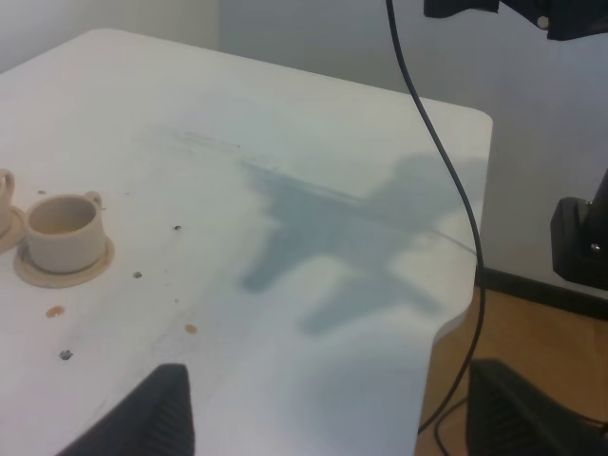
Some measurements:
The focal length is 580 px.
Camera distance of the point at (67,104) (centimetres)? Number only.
62.1
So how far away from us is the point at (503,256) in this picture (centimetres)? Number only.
132.8
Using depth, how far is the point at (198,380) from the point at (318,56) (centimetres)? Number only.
83.4
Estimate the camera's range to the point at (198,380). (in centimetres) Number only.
36.7
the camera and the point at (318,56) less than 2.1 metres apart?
yes
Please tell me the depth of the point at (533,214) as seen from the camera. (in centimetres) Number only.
123.4
